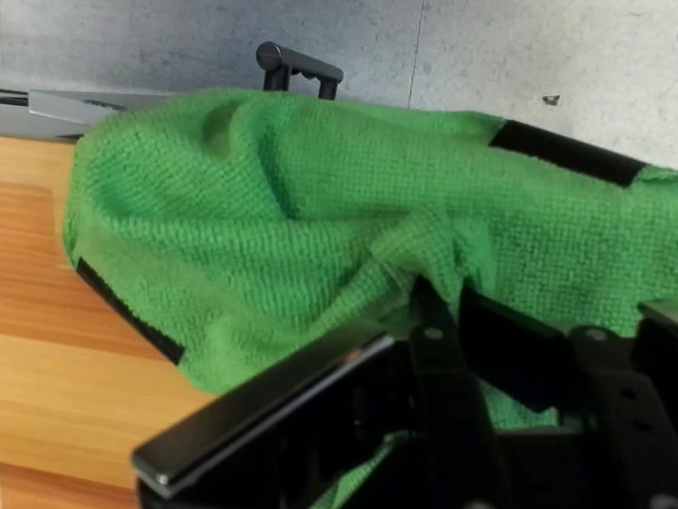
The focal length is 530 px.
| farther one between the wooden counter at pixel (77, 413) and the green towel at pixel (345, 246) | The wooden counter. |
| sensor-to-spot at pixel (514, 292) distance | 15.1 cm. |
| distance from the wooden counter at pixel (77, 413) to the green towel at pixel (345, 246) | 13.8 cm. |
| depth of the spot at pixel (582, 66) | 61.7 cm. |
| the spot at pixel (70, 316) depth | 20.1 cm. |
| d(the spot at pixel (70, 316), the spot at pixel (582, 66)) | 61.8 cm. |
